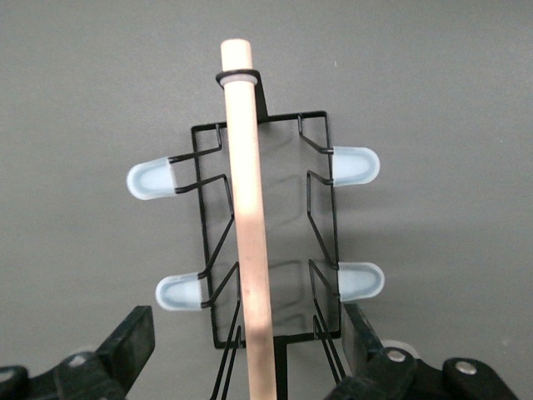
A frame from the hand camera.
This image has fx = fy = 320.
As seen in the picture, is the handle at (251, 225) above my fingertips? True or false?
true
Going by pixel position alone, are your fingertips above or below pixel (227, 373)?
above
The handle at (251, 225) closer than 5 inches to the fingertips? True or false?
true
